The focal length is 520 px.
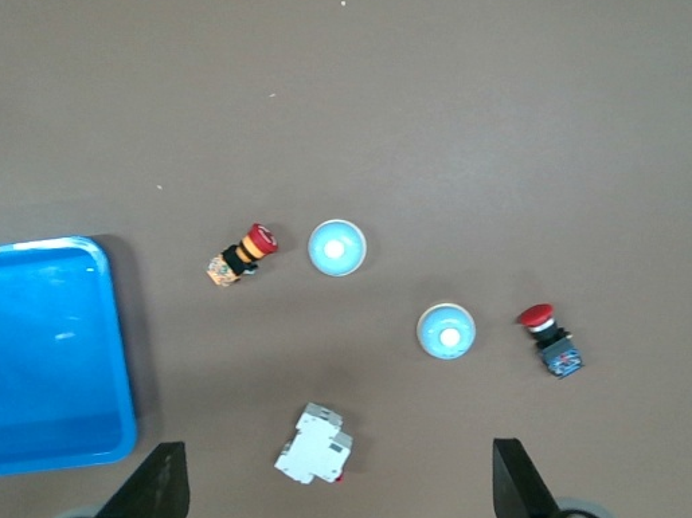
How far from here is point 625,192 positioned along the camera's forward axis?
55.8 centimetres

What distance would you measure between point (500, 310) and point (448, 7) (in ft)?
1.118

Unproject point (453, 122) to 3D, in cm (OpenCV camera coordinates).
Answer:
(12.0, -15.1, 57.0)

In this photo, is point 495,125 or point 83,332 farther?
point 83,332

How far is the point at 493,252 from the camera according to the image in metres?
0.577

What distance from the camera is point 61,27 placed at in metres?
0.603

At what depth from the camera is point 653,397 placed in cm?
57.2

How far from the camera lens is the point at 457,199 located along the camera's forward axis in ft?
1.891

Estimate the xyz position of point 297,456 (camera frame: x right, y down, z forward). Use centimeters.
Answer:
(-5.3, 22.1, 58.1)

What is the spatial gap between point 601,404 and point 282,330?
37.6 centimetres

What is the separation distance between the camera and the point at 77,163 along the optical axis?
61.4 cm

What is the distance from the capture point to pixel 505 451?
0.138 meters

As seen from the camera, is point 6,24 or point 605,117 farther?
point 6,24

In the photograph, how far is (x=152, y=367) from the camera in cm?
62.4

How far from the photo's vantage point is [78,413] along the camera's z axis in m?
0.634

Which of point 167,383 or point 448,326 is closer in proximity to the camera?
point 448,326

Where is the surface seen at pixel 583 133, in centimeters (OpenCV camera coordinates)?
(26.2, -13.9, 55.7)

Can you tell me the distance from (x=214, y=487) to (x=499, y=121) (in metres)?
0.542

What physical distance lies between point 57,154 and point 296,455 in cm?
44.0

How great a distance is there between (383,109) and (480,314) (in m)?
0.255

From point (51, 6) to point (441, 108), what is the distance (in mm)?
455
